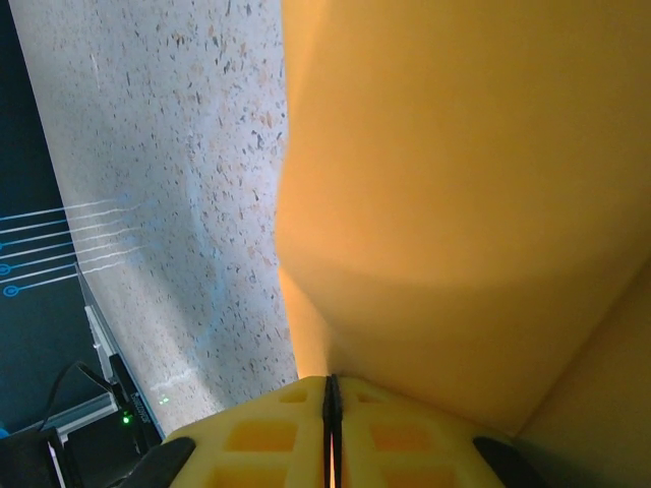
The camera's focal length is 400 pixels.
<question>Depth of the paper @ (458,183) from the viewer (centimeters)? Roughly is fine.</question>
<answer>6 cm</answer>
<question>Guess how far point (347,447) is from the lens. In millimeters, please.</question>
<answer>60 mm</answer>
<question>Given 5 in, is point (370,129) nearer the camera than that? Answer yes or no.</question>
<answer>yes</answer>
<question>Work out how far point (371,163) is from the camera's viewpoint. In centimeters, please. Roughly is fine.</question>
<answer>7 cm</answer>
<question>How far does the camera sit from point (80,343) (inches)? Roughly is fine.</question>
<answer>26 in</answer>
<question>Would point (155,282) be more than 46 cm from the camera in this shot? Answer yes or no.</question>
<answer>no</answer>
